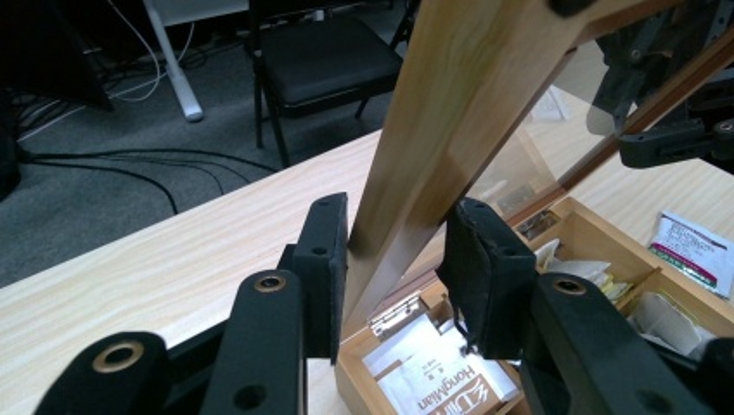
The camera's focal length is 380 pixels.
Q1. If I drew a straight line from the point at [32, 73] to the point at [303, 280], how long would it be?
1) 3008 millimeters
2) 1892 millimeters
A1. 2) 1892 millimeters

Q2. What's the camera's distance to the point at [19, 244]?
1) 1146 millimeters
2) 558 millimeters
A2. 1) 1146 millimeters

Q3. What distance is the point at [303, 280] from the camera at?
1) 240 millimeters
2) 135 millimeters
3) 76 millimeters
4) 43 millimeters
A3. 3) 76 millimeters

Q4. distance camera the point at [170, 192]
1) 331 millimeters
2) 657 millimeters
3) 1302 millimeters
A4. 3) 1302 millimeters

Q5. Which one is closer to the lens, the point at [32, 73] or the point at [154, 249], in this image?
1) the point at [154, 249]
2) the point at [32, 73]
A5. 1) the point at [154, 249]

Q6. Please identify which of the point at [222, 61] and the point at [608, 121] is nearest the camera.
1) the point at [608, 121]
2) the point at [222, 61]
A6. 1) the point at [608, 121]

Q7. Find the real distance, not the image one, between the point at [170, 192] and the point at [154, 249].
1) 582 millimeters
2) 3528 millimeters
3) 1935 millimeters
4) 1062 millimeters
A7. 4) 1062 millimeters

